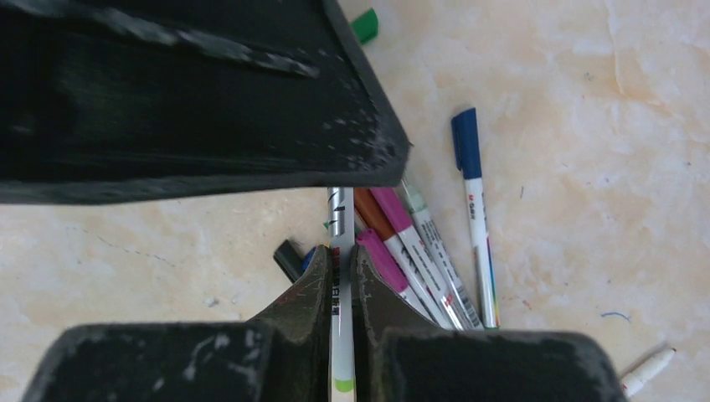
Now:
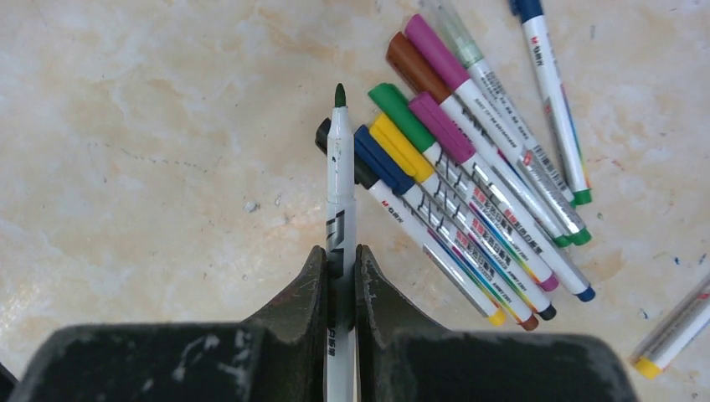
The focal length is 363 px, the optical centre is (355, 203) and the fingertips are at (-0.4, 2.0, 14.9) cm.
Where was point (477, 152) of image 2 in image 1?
[409, 284]
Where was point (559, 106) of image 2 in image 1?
[483, 254]
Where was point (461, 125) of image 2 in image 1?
[399, 261]
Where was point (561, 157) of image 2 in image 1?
[479, 296]
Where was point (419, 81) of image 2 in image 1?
[368, 221]
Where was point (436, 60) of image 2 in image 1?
[386, 208]
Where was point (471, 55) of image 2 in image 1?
[416, 204]
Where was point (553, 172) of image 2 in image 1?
[469, 310]
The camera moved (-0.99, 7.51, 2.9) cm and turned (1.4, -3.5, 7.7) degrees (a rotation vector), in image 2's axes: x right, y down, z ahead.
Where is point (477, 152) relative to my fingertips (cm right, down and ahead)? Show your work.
Same point in image 1: (409, 284)
Lens distortion: small
Corrected for the turn = (409, 284) rotated by (-1.4, 3.5, -7.7) degrees = (443, 285)
Parallax in y = 285 - 152 = 133 px
Pixels from centre = 285 - 203 = 82 px
Depth = (focal length * move down - pixels from centre * move ahead) / parallax = (363 * 7.51 - 82 * 2.9) / 133 = (2726.13 - 237.8) / 133 = 2488.33 / 133 = 18.7 cm
Right of the camera = (x - centre x) * depth / focal length = (477 - 355) * 18.7 / 363 = 6.3 cm
Down from the camera = (y - centre y) * depth / focal length = (152 - 203) * 18.7 / 363 = -2.6 cm
From the fingertips = (right, down, depth) - fingertips = (6.3, -2.6, 18.7) - (-0.4, 2.0, 14.9) = (6.7, -4.6, 3.8) cm
Would the fingertips close on that exact spot? no
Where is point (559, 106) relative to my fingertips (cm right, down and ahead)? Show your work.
Same point in image 1: (483, 254)
Lens distortion: small
Corrected for the turn = (483, 254) rotated by (-1.4, 3.5, -7.7) degrees = (515, 245)
Parallax in y = 245 - 106 = 139 px
Pixels from centre = 245 - 203 = 42 px
Depth = (focal length * move down - pixels from centre * move ahead) / parallax = (363 * 7.51 - 42 * 2.9) / 139 = (2726.13 - 121.8) / 139 = 2604.33 / 139 = 18.7 cm
Right of the camera ~ 10.6 cm
Down from the camera ~ -5.1 cm
From the fingertips = (right, down, depth) - fingertips = (10.6, -5.1, 18.7) - (-0.4, 2.0, 14.9) = (11.0, -7.1, 3.8) cm
Would the fingertips close on that exact spot? no
